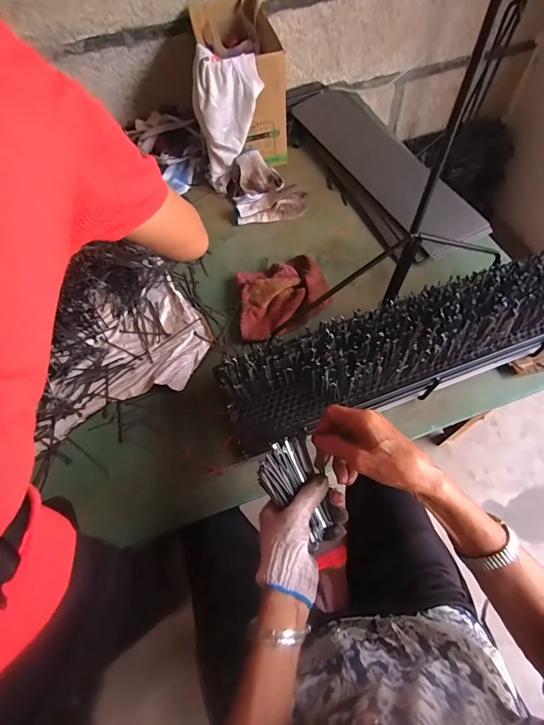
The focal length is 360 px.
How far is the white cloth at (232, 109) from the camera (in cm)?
80.7
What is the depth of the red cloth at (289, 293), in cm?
70.3
